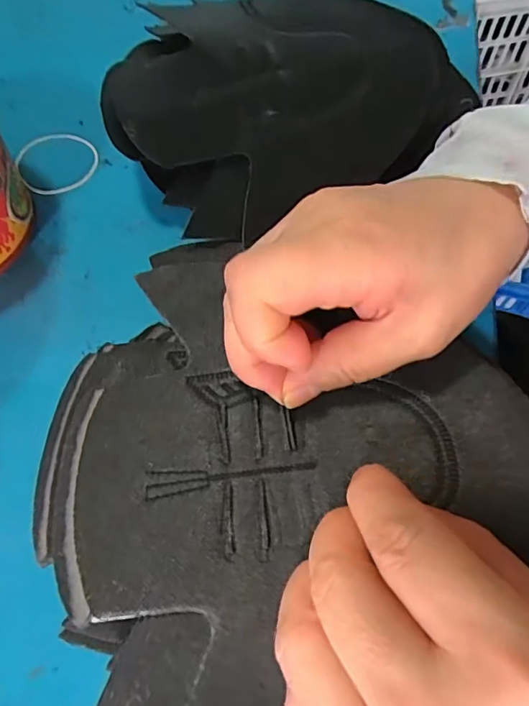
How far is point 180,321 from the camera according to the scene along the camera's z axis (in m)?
0.239

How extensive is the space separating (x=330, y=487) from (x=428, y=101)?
24.5 cm

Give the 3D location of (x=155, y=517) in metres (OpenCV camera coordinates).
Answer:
(-0.041, 0.062, 0.197)

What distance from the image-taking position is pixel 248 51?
1.047 ft

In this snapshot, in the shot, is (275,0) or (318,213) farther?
(275,0)

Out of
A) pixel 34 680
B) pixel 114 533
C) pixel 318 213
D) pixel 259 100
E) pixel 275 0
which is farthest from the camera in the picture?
pixel 275 0

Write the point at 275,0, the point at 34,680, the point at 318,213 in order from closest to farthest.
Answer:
the point at 318,213 → the point at 34,680 → the point at 275,0

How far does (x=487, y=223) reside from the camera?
0.177 m

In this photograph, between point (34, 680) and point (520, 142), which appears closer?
point (520, 142)

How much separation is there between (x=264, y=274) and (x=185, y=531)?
0.101m

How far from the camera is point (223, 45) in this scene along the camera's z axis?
0.323 metres

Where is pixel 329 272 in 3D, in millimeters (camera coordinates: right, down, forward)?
(20, -25, 159)

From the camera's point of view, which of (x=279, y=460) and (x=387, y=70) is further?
(x=387, y=70)

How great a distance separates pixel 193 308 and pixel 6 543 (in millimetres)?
146

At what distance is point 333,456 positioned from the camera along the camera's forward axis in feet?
0.673

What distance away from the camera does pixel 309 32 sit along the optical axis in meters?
0.324

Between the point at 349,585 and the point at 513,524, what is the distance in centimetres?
8.6

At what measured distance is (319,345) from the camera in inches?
7.43

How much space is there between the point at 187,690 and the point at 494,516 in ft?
0.408

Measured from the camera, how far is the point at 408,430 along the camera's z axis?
0.688ft

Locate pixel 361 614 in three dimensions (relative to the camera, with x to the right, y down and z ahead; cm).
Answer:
(2.5, 6.8, 13.6)

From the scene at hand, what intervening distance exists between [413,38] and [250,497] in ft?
1.030

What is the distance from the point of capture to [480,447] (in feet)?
0.677
